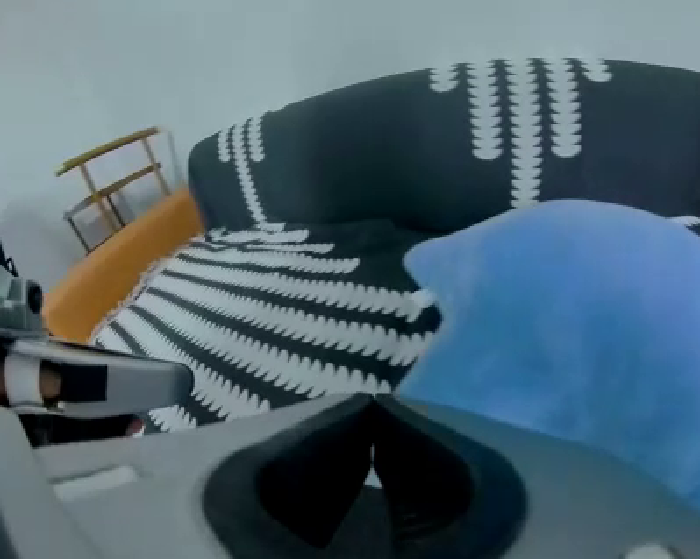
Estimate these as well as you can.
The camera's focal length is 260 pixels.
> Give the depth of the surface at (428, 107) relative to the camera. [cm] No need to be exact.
38cm.
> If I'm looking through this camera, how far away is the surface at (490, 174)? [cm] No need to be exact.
39cm.
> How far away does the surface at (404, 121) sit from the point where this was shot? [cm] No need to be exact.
41cm.
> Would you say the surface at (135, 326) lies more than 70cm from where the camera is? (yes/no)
No.
